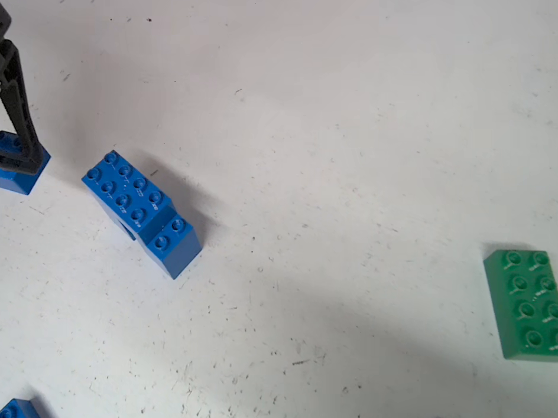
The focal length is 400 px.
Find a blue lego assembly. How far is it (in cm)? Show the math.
Pixel: (139, 208)
Opposite edges: (95, 166), (192, 258)
Apparent size = sqrt((192 - 95)^2 + (258 - 166)^2) = 134 px
Actual size: about 9.4 cm
Depth = focal length * actual size / apparent size = 400 * 9.4 / 134 = 28.1 cm
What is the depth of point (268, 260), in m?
0.303
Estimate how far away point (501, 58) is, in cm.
36.3
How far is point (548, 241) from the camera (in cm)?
28.5
